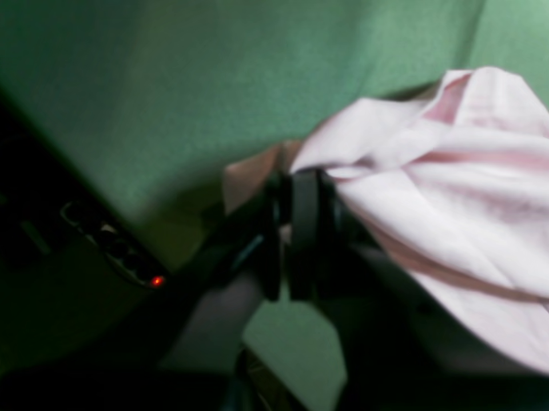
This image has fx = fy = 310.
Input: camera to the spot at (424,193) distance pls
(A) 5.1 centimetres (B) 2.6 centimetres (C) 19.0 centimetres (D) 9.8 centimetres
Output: C
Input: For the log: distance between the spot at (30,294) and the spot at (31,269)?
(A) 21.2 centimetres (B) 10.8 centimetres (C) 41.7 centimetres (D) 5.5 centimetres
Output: D
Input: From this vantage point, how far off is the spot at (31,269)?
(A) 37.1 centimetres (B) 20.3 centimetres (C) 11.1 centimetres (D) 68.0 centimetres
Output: D
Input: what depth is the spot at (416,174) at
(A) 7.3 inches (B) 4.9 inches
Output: A
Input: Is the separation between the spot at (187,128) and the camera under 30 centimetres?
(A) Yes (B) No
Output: A
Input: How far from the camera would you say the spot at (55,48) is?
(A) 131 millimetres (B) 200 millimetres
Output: A
